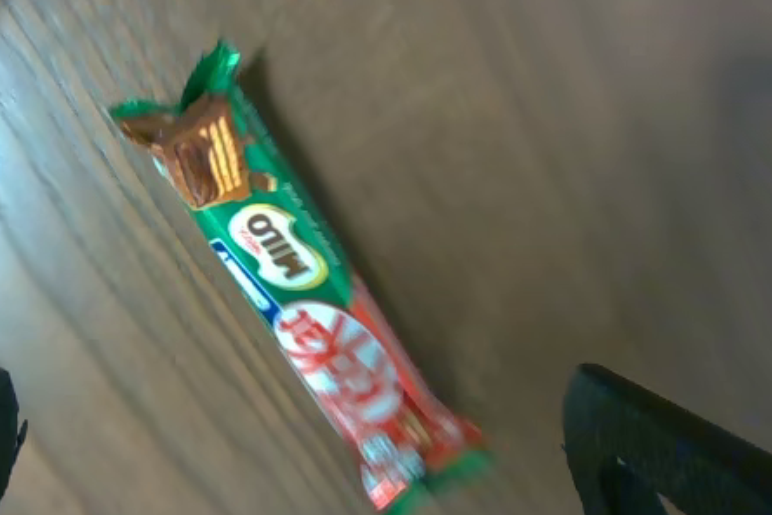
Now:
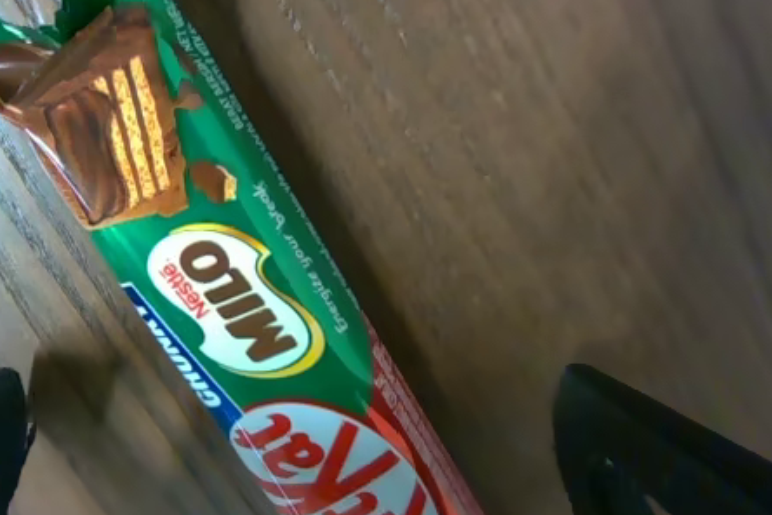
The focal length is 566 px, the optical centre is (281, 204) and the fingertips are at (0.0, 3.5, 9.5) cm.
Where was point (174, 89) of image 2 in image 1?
[241, 134]
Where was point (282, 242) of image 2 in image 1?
[301, 214]
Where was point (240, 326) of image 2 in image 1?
[280, 261]
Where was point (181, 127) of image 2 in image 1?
[246, 154]
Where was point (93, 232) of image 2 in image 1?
[198, 211]
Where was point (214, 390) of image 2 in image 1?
[266, 297]
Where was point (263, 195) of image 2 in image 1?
[289, 189]
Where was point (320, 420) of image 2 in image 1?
[326, 313]
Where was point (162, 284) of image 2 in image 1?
[237, 238]
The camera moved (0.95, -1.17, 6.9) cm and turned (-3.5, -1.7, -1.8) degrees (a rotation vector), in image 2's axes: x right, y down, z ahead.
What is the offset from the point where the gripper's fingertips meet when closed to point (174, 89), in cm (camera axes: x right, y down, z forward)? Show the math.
Match in image 1: (241, 134)
Lens distortion: small
With the camera's turn undone = (241, 134) rotated by (3.5, 1.7, 1.8) degrees = (260, 98)
Parallax in x = 260 − 174 = 86 px
Pixels from centre = 260 − 281 = -21 px
Depth = (focal length × move right − pixels from centre × move ahead) / parallax = (566 × 0.95 − (-21) × 6.9) / 86 = (537.7 − (-144.9)) / 86 = 682.6 / 86 = 7.9 cm
Right of the camera = (x − centre x) × depth / focal length = (174 − 281) × 7.9 / 566 = -1.5 cm
Down from the camera = (y − centre y) × depth / focal length = (89 − 204) × 7.9 / 566 = -1.6 cm
From the fingertips = (right, down, depth) − fingertips = (-1.5, -1.6, 7.9) − (0.0, 3.5, 9.5) = (-1.5, -5.1, -1.6) cm
If I closed now, would that point be between the fingertips? no
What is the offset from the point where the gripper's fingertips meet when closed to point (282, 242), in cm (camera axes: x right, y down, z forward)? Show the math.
Match in image 1: (301, 214)
Lens distortion: small
With the camera's turn undone = (301, 214) rotated by (3.5, 1.7, 1.8) degrees = (318, 180)
Parallax in y = 180 − 242 = -62 px
Pixels from centre = 180 − 204 = -24 px
Depth = (focal length × move down − pixels from centre × move ahead) / parallax = (566 × (-1.17) − (-24) × 6.9) / (-62) = (-662.22 − (-165.6)) / (-62) = -496.62 / (-62) = 8.0 cm
Right of the camera = (x − centre x) × depth / focal length = (282 − 281) × 8.0 / 566 = 0.0 cm
Down from the camera = (y − centre y) × depth / focal length = (242 − 204) × 8.0 / 566 = 0.5 cm
From the fingertips = (right, down, depth) − fingertips = (0.0, 0.5, 8.0) − (0.0, 3.5, 9.5) = (0.0, -3.0, -1.5) cm
If I closed now, would that point be between the fingertips? no
